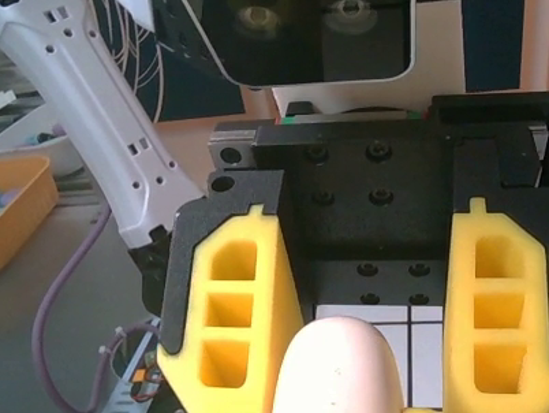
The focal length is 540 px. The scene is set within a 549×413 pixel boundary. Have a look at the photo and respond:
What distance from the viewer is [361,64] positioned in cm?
11.1

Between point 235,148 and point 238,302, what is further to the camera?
point 235,148

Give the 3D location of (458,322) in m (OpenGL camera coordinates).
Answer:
(0.038, -0.024, -0.108)

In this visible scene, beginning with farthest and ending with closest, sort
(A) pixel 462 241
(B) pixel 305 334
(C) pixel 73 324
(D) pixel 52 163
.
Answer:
(D) pixel 52 163 → (C) pixel 73 324 → (A) pixel 462 241 → (B) pixel 305 334

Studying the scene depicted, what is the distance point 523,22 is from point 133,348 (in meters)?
0.558

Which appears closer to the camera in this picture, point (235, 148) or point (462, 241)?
point (462, 241)

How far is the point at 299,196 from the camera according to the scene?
0.153m

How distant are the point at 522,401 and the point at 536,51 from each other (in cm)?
62.3

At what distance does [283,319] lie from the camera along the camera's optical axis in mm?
125

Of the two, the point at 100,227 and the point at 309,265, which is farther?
the point at 100,227

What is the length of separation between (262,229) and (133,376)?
0.439 metres

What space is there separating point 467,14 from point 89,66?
1.415 feet

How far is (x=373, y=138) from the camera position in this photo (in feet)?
0.467

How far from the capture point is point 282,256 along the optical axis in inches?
5.02

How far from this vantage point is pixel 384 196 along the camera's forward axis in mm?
150

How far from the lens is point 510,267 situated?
4.58 inches

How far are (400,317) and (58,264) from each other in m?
0.452

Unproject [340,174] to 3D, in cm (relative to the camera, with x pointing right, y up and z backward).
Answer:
(1.8, 0.9, -14.9)

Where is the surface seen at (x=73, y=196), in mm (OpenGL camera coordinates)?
(-317, 15, -886)

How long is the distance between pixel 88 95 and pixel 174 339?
12.59 inches

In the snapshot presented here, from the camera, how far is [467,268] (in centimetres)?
11.3

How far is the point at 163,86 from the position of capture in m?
0.744

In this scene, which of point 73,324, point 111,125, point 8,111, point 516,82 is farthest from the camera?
point 8,111
